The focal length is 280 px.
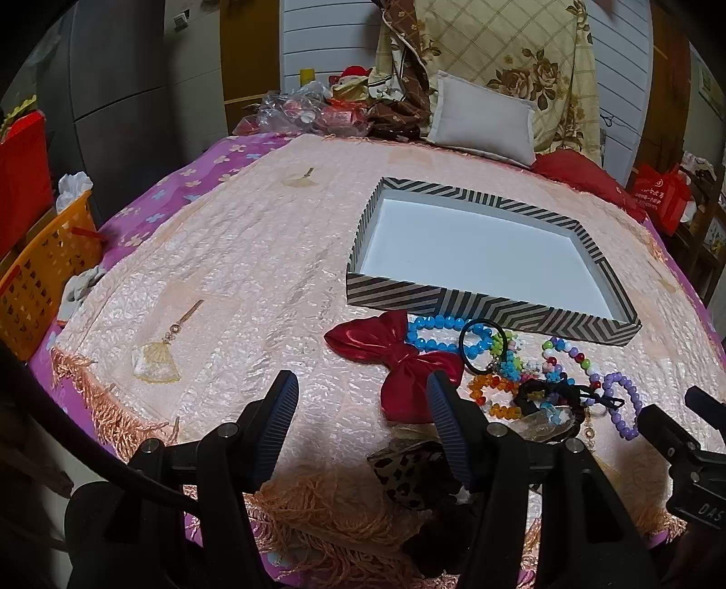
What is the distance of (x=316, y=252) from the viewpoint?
1.011ft

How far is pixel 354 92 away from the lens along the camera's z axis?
849 millimetres

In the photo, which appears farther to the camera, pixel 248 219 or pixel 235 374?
pixel 248 219

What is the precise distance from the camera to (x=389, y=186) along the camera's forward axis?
0.38 m

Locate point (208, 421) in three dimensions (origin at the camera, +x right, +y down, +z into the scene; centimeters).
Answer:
(-11.2, 8.5, 16.7)

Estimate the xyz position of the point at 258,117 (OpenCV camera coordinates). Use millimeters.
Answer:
(-340, -606, 709)

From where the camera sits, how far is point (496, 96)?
0.77 metres

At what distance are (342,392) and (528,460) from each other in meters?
0.15

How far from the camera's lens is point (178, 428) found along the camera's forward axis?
6.24 inches

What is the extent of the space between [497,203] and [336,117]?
70.7cm

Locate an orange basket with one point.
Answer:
(41,272)

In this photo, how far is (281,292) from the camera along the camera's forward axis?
26.0 cm

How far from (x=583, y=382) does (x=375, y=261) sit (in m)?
0.25

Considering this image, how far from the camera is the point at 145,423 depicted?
153 millimetres

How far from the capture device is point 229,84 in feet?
3.12

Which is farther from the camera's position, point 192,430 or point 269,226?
point 269,226

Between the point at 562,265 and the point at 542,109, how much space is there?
0.97 metres

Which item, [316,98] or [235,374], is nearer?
[235,374]
